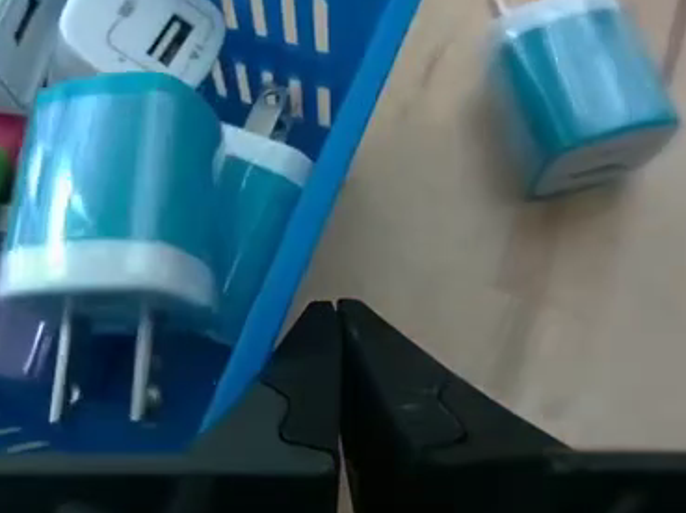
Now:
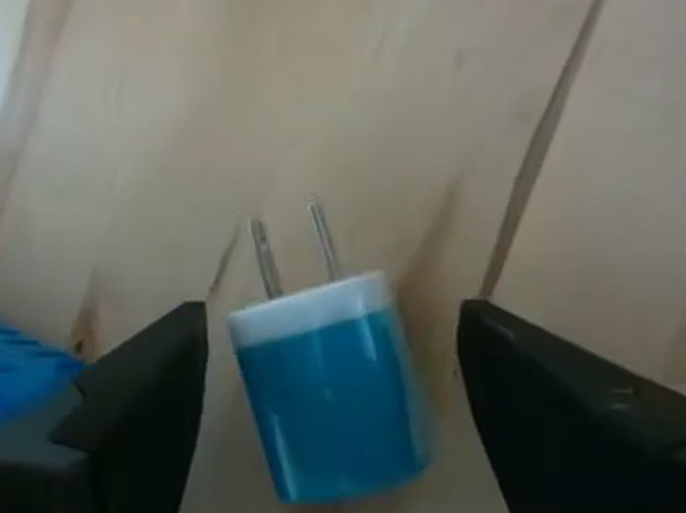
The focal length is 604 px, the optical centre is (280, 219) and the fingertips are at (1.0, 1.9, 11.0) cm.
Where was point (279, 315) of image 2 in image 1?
[523, 16]
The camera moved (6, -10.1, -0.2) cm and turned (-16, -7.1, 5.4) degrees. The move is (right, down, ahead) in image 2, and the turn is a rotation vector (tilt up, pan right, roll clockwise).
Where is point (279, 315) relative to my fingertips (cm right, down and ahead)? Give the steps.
Match in image 1: (523, 16)
Lens distortion: small
Corrected for the turn = (523, 16) rotated by (16, 7.1, -5.4) degrees = (630, -253)
Disparity in y = -253 - 315 = -568 px
Pixels from centre = -253 - 219 = -472 px
Depth = (focal length × move down - pixels from centre × move ahead) / disparity = (604 × (-10.1) - (-472) × (-0.2)) / (-568) = (-6100.4 - 94.4) / (-568) = -6194.8 / (-568) = 10.9 cm
Right of the camera = (x - centre x) × depth / focal length = (279 - 280) × 10.9 / 604 = 0.0 cm
Down from the camera = (y - centre y) × depth / focal length = (315 - 219) × 10.9 / 604 = 1.7 cm
Offset = (right, down, depth) - fingertips = (0.0, 1.7, 10.9) - (1.0, 1.9, 11.0) = (-1.0, -0.2, -0.1) cm
Would the fingertips close on that exact spot? yes
